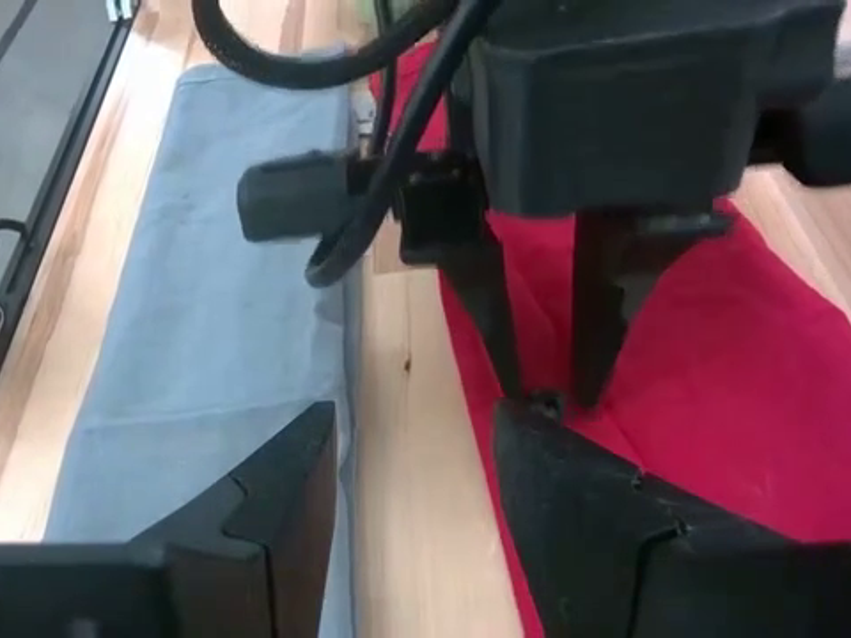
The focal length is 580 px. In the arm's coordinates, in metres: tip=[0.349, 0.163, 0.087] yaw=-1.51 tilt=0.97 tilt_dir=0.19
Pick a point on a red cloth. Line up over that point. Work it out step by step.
Red cloth: pixel (754, 408)
Where the gripper would land: (449, 545)
Offset right in the picture ~ 0.104 m
Offset up in the picture ~ 0.037 m
Picture right, in the arm's axes = (cos(yaw), sin(yaw)) = (cos(-1.51), sin(-1.51)) = (0.061, -0.998)
Picture up, in the arm's axes = (-sin(yaw), cos(yaw)) = (0.998, 0.061)
Move = offset right * picture right + offset up * picture up = 0.104 * (0.061, -0.998) + 0.037 * (0.998, 0.061) = (0.043, -0.102) m
Target = tip + move = (0.349, 0.163) + (0.043, -0.102) = (0.392, 0.061) m
Distance to move = sqrt(0.043**2 + (-0.102)**2) = 0.111 m
Already lined up (within 0.02 m)? 0.111 >= 0.02, so no
